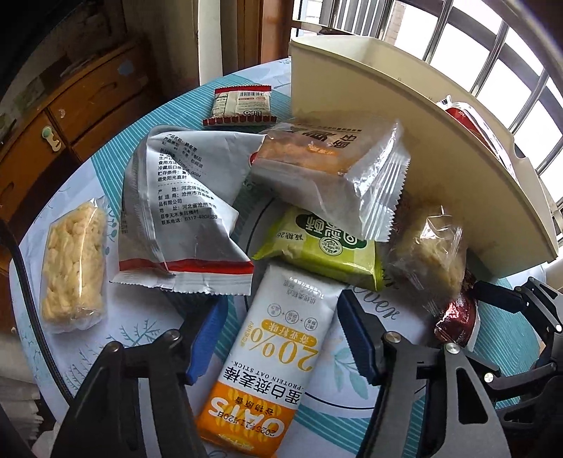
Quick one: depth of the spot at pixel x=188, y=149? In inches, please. That's 3.8 inches.
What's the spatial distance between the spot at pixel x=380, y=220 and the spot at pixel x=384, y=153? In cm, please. Around 3.9 centimetres.
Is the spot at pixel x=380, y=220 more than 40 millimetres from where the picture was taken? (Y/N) Y.
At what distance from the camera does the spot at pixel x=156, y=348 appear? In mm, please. About 66 millimetres from the camera.
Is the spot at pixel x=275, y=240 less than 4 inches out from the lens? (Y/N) N.
